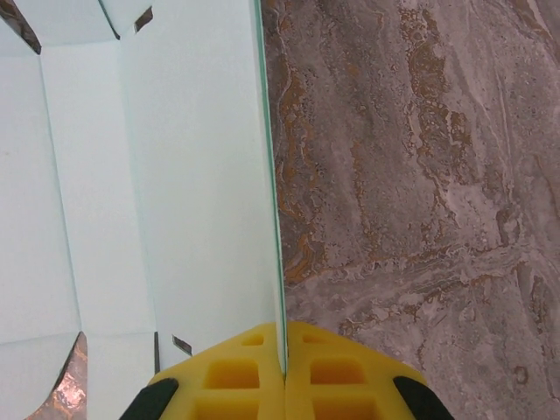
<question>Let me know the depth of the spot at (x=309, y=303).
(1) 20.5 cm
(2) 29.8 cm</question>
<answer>1</answer>
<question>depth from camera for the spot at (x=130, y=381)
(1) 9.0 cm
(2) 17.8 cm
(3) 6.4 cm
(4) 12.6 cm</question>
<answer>2</answer>
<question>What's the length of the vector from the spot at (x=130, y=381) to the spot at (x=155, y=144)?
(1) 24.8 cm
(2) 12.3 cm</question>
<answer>2</answer>
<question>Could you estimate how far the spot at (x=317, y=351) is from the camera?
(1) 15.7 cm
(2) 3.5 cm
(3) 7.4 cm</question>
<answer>3</answer>
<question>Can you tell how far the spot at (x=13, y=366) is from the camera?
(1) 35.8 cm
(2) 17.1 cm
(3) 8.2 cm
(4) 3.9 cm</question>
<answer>2</answer>
